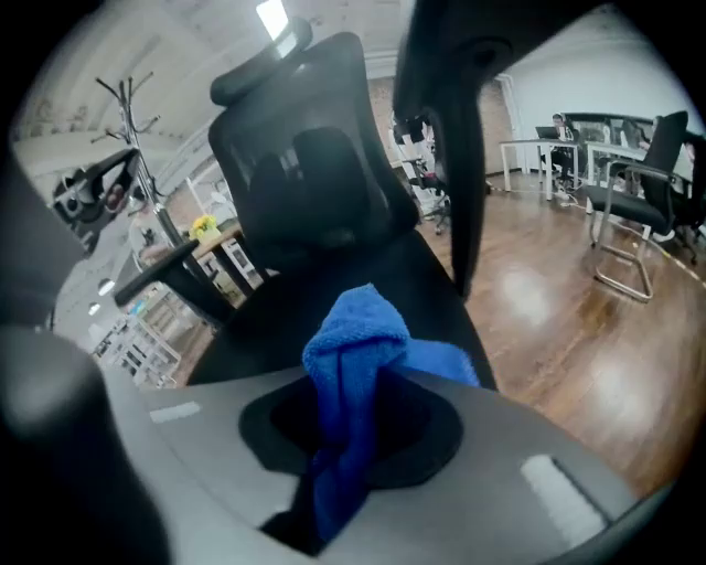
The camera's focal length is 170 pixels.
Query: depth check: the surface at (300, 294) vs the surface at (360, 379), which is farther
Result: surface at (300, 294)
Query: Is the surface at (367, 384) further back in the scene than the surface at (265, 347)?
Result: No.
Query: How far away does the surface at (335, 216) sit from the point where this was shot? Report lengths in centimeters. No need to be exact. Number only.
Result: 37
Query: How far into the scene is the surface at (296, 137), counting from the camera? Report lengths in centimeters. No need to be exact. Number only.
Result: 30
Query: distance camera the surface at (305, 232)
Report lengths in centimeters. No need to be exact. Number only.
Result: 40
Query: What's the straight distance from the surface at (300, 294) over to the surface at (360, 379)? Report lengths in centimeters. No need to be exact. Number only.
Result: 29
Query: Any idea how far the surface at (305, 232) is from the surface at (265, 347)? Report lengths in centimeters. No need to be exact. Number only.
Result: 28
